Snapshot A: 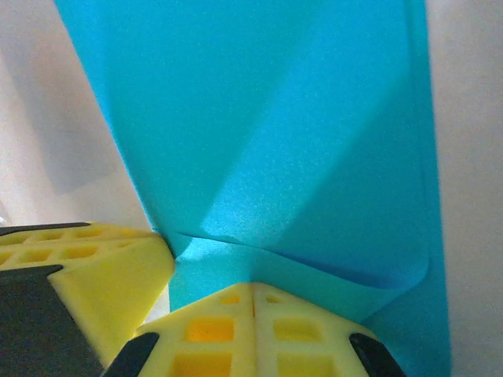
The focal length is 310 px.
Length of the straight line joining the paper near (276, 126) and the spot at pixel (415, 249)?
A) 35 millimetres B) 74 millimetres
A)
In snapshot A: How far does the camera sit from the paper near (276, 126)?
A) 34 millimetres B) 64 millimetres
B)
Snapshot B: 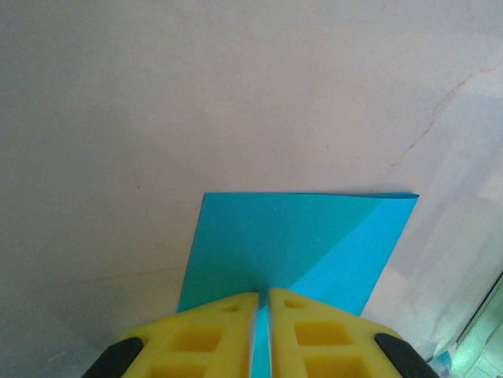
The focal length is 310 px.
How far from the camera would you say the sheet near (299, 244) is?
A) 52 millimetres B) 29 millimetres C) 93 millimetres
C)
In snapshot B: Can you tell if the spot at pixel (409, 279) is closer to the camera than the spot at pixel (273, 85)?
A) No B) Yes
A)
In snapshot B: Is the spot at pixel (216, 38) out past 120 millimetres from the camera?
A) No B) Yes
A)
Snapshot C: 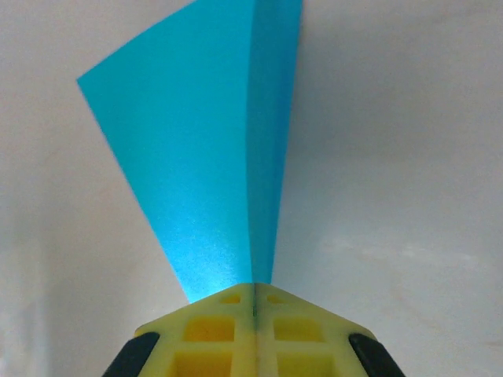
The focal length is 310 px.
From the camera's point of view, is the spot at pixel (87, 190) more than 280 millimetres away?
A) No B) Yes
A)
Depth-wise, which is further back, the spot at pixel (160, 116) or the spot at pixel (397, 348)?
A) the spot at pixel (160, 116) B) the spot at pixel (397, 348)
B)
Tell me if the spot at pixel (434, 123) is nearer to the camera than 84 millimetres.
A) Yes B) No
B)
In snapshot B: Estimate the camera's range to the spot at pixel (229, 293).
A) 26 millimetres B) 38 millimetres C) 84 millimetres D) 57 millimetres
C)
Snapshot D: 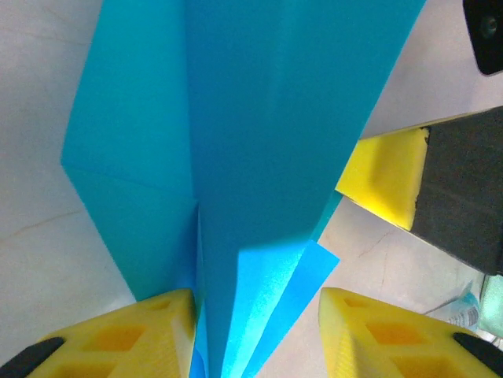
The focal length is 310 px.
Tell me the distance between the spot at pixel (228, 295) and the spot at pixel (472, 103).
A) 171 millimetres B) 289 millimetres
B)
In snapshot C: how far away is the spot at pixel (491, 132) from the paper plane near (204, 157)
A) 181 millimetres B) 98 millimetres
B)
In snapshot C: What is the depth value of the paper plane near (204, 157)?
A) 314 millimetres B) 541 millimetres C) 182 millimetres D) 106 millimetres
D)
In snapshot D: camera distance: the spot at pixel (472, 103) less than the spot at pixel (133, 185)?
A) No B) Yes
A)
